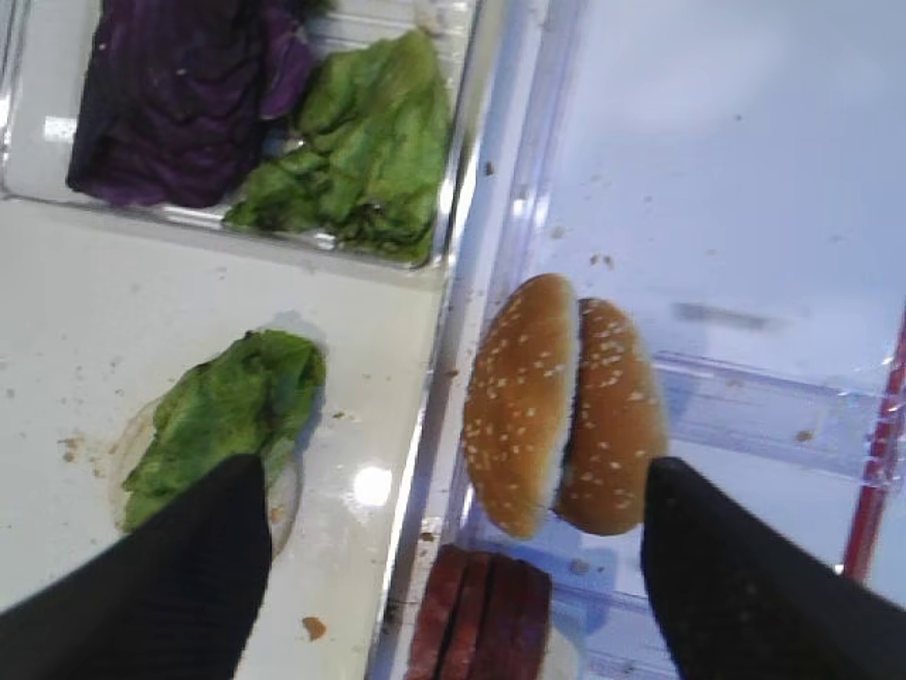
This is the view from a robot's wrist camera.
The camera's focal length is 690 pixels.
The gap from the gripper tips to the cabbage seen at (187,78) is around 236 millimeters.
